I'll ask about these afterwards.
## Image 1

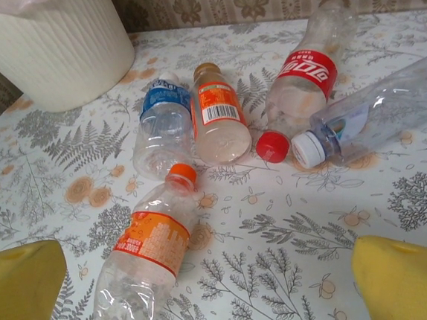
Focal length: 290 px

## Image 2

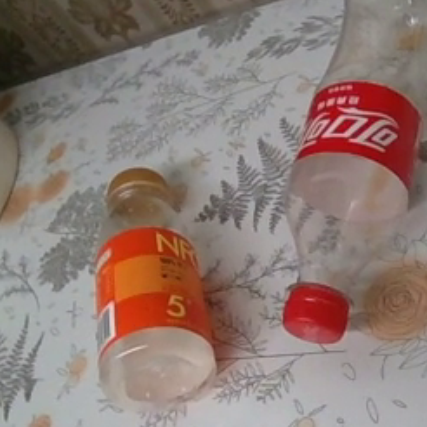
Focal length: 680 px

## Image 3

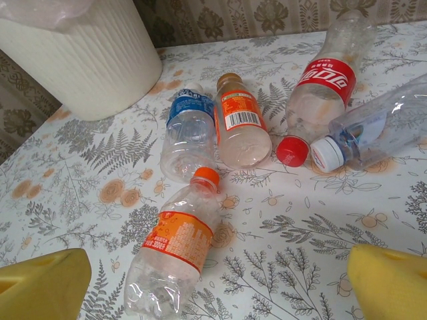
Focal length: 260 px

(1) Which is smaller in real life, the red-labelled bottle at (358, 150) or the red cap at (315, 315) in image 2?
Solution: The red cap.
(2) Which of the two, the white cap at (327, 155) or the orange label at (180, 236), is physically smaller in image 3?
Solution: The white cap.
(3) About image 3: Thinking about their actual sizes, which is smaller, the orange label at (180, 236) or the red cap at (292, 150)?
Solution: The red cap.
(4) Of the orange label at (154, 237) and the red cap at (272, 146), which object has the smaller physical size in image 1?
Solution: The red cap.
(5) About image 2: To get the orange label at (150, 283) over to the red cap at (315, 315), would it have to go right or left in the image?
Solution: Right.
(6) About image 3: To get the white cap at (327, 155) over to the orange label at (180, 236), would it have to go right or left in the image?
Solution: Left.
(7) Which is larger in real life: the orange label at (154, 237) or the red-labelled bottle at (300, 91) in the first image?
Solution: The red-labelled bottle.
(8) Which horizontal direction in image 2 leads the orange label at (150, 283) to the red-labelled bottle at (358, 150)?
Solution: Right.
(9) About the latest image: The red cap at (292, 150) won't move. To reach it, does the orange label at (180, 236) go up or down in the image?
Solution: Up.
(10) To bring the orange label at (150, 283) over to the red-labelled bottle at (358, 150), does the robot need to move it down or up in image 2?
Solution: Up.
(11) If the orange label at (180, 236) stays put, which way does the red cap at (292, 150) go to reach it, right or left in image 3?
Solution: Left.
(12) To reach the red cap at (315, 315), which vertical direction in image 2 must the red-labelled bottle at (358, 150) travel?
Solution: Down.
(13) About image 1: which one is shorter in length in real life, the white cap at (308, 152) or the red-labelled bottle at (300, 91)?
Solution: The white cap.
